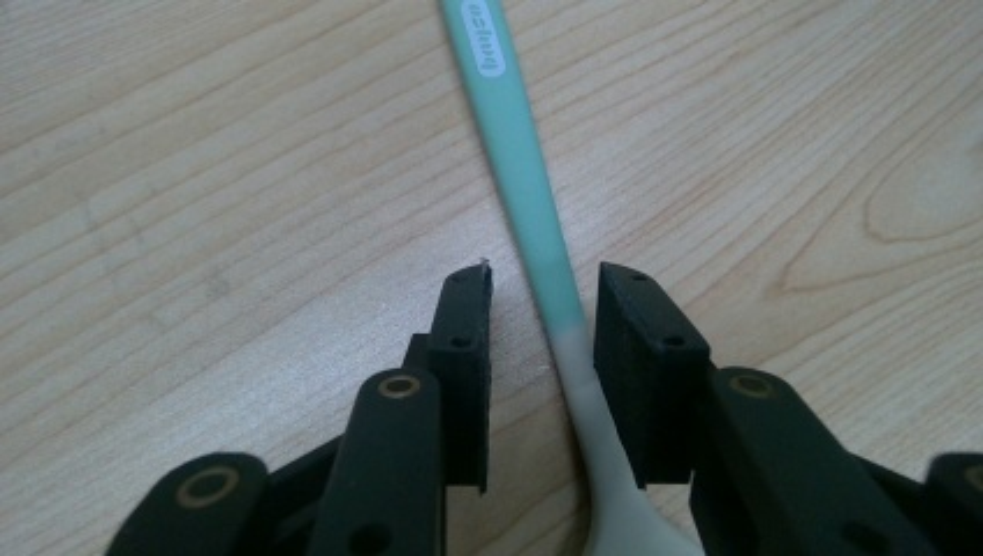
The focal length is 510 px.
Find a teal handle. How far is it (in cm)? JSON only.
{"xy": [469, 33], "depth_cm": 12.8}
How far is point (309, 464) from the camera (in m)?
0.06
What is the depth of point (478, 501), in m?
0.11
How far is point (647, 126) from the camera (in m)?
0.13
